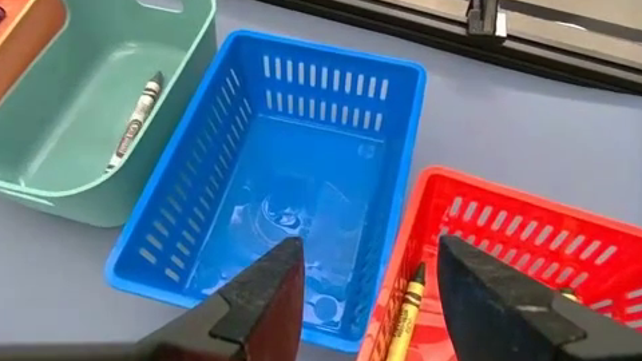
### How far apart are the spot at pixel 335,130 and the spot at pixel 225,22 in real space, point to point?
13.4 cm

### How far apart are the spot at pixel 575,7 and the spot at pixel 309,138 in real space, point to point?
178.3 cm

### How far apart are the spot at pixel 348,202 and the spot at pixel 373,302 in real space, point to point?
9.0 cm

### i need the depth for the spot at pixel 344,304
22.3 cm

